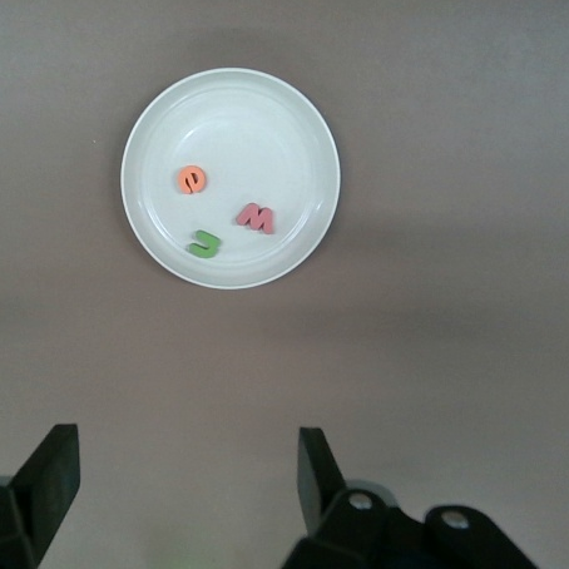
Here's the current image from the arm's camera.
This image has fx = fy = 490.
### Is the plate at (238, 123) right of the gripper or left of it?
Right

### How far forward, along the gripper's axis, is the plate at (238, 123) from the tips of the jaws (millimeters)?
300 mm

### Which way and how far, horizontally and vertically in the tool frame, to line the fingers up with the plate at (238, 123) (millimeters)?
27 mm right, 160 mm up

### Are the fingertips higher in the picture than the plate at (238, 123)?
No

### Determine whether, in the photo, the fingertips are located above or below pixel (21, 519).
Above

